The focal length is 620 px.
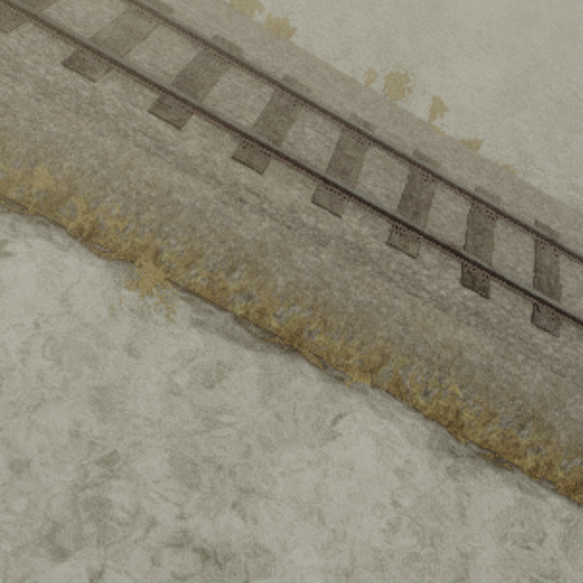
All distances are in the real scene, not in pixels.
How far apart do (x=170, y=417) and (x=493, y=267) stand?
218 inches

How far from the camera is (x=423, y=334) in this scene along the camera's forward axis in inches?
377

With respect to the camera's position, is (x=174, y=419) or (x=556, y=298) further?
(x=556, y=298)

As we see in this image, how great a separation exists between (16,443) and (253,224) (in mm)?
3893

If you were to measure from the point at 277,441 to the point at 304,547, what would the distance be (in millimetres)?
1275

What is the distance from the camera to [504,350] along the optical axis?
10009 mm

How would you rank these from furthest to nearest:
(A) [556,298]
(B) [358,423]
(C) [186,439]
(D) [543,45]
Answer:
1. (D) [543,45]
2. (A) [556,298]
3. (B) [358,423]
4. (C) [186,439]

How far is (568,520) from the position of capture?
9.84m

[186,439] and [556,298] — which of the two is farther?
[556,298]

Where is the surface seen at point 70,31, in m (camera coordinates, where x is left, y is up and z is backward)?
(3.34, 3.99, -9.30)

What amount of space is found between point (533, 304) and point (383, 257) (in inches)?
114

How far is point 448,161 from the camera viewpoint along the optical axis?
460 inches

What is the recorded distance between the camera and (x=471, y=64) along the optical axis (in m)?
15.6

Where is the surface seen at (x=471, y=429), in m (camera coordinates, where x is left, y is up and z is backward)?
(-2.77, -2.00, -9.63)

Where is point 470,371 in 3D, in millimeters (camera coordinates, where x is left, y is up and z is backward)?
(-2767, -1161, -9596)

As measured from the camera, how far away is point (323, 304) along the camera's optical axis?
30.2ft

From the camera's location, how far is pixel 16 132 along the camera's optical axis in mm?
8669

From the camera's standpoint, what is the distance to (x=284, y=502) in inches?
337

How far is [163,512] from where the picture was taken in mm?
8039

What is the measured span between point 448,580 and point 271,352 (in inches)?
148

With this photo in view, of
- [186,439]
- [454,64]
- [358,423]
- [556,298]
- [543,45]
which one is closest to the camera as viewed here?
[186,439]

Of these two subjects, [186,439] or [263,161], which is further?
[263,161]

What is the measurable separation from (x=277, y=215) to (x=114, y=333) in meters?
2.76
